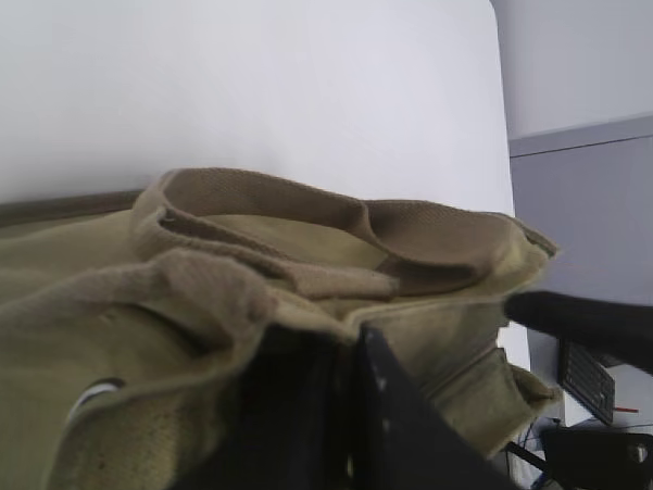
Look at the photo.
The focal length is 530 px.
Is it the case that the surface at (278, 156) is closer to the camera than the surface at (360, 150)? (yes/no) Yes
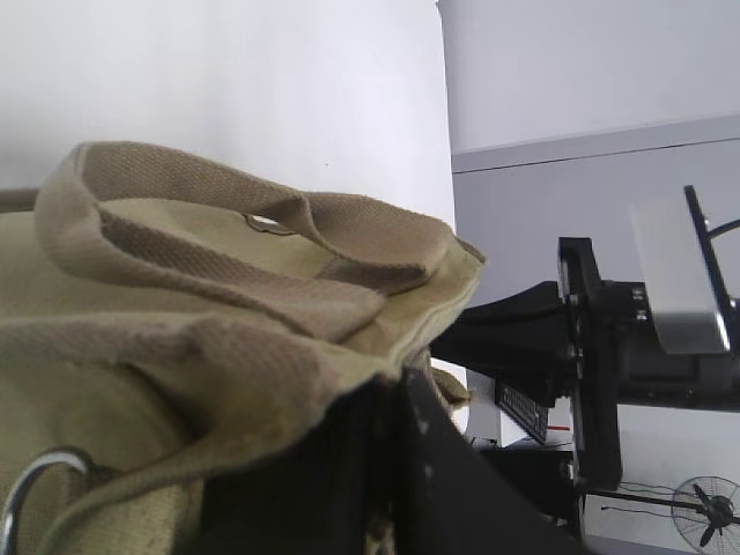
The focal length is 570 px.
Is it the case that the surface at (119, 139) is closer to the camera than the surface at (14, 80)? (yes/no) No
